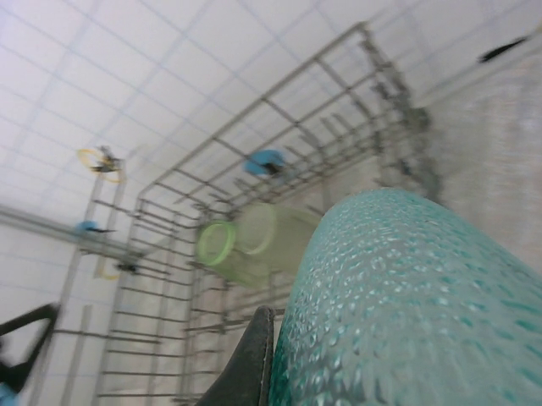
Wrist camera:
For this image, determine the depth of point 137,345. [mm] Answer in a sentence.
Answer: The distance between the lens and point 137,345 is 762 millimetres.
Camera distance of point 168,75 (mm)? Answer in a sentence.
Answer: The range from the camera to point 168,75 is 463 millimetres.
Depth reading at point 90,140 (mm)? Answer in a sentence.
Answer: The image puts point 90,140 at a depth of 582 millimetres.
